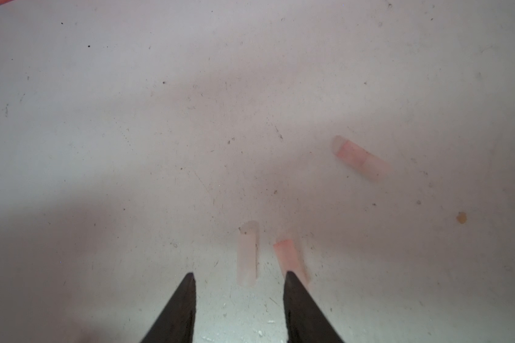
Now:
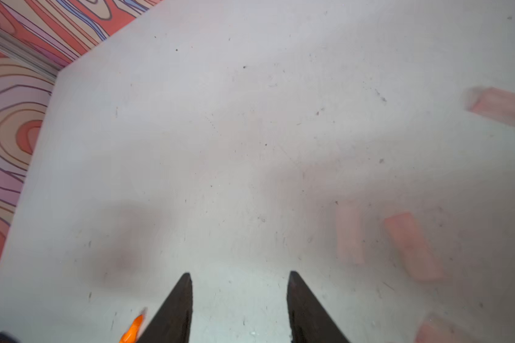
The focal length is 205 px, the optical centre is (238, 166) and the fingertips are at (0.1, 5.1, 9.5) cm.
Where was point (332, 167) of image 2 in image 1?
[238, 195]
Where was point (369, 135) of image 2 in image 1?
[268, 168]
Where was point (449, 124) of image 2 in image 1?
[322, 164]
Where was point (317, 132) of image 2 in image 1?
[228, 160]
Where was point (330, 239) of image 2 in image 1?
[232, 262]
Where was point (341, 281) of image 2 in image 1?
[239, 300]
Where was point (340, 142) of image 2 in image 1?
[245, 172]
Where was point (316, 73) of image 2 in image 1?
[230, 102]
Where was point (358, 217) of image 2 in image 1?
[255, 241]
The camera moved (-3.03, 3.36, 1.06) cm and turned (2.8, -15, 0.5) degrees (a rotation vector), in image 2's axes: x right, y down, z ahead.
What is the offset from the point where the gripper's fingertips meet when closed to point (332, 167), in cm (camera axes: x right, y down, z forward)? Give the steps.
Match in image 1: (238, 195)
Lens distortion: small
Corrected for the turn = (238, 195) rotated by (-2.8, 15, -0.5) degrees = (293, 206)
Shift in x = 293 − 332 = -39 px
Pixels from centre = 293 − 238 = 55 px
Depth = (focal length × move right − pixels from centre × move ahead) ÷ shift = (205 × (-3.03) − 55 × 1.06) ÷ (-39) = (-621.15 − 58.3) ÷ (-39) = -679.45 ÷ (-39) = 17.4 cm
Right of the camera = (x − centre x) × depth ÷ focal length = (332 − 238) × 17.4 ÷ 205 = 8.0 cm
Down from the camera = (y − centre y) × depth ÷ focal length = (167 − 166) × 17.4 ÷ 205 = 0.1 cm
From the fingertips = (right, down, depth) − fingertips = (8.0, 0.1, 17.4) − (0.1, 5.1, 9.5) = (7.9, -5.0, 7.9) cm
Between the fingers? no
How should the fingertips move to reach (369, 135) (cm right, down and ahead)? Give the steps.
Match in image 1: (268, 168)
Lens distortion: small
Corrected for the turn = (268, 168) rotated by (-2.8, 15, -0.5) degrees = (327, 178)
Shift in y = 178 − 135 = 43 px
Pixels from centre = 178 − 166 = 12 px
Depth = (focal length × move down − pixels from centre × move ahead) ÷ shift = (205 × 3.36 − 12 × 1.06) ÷ 43 = (688.8 − 12.72) ÷ 43 = 676.08 ÷ 43 = 15.7 cm
Right of the camera = (x − centre x) × depth ÷ focal length = (369 − 238) × 15.7 ÷ 205 = 10.0 cm
Down from the camera = (y − centre y) × depth ÷ focal length = (135 − 166) × 15.7 ÷ 205 = -2.4 cm
From the fingertips = (right, down, depth) − fingertips = (10.0, -2.4, 15.7) − (0.1, 5.1, 9.5) = (9.9, -7.5, 6.2) cm
Between the fingers? no
